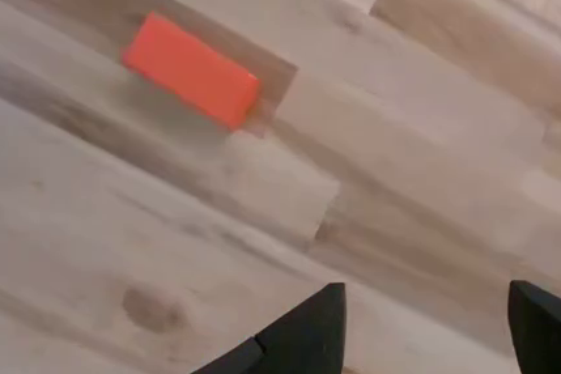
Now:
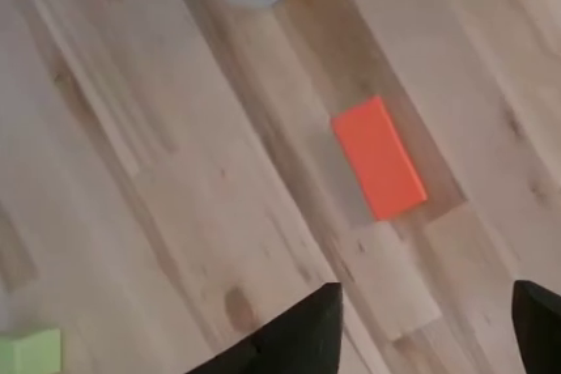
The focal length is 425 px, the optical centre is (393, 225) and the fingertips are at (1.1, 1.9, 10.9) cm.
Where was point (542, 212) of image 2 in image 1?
[364, 40]
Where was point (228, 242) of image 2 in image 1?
[90, 250]
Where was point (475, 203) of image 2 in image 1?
[306, 68]
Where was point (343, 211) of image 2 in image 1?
[192, 146]
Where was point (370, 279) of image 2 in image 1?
[255, 192]
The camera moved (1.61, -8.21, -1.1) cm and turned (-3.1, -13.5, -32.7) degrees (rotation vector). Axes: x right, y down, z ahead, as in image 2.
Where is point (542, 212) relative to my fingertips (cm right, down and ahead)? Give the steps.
Same point in image 1: (364, 40)
Lens distortion: small
Corrected for the turn = (364, 40) rotated by (3.1, 13.5, 32.7) degrees = (579, 48)
Parallax in y = 48 - 212 = -164 px
Pixels from centre = 48 - 225 = -177 px
Depth = (focal length × move down - pixels from centre × move ahead) / parallax = (425 × (-8.21) - (-177) × (-1.1)) / (-164) = (-3489.25 - 194.7) / (-164) = -3683.95 / (-164) = 22.5 cm
Right of the camera = (x - centre x) × depth / focal length = (542 - 393) × 22.5 / 425 = 7.9 cm
Down from the camera = (y - centre y) × depth / focal length = (212 - 225) × 22.5 / 425 = -0.7 cm
Offset = (right, down, depth) - fingertips = (7.9, -0.7, 22.5) - (1.1, 1.9, 10.9) = (6.8, -2.6, 11.6) cm
Would the fingertips close on that exact spot? no
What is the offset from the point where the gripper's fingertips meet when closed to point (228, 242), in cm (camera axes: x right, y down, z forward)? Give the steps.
Same point in image 1: (90, 250)
Lens distortion: small
Corrected for the turn = (90, 250) rotated by (3.1, 13.5, 32.7) degrees = (251, 103)
Parallax in y = 103 - 242 = -139 px
Pixels from centre = 103 - 225 = -122 px
Depth = (focal length × move down - pixels from centre × move ahead) / parallax = (425 × (-8.21) - (-122) × (-1.1)) / (-139) = (-3489.25 - 134.2) / (-139) = -3623.45 / (-139) = 26.1 cm
Right of the camera = (x - centre x) × depth / focal length = (228 - 393) × 26.1 / 425 = -10.1 cm
Down from the camera = (y - centre y) × depth / focal length = (242 - 225) × 26.1 / 425 = 1.0 cm
Offset = (right, down, depth) - fingertips = (-10.1, 1.0, 26.1) - (1.1, 1.9, 10.9) = (-11.2, -0.9, 15.2) cm
Would the fingertips close on that exact spot? no
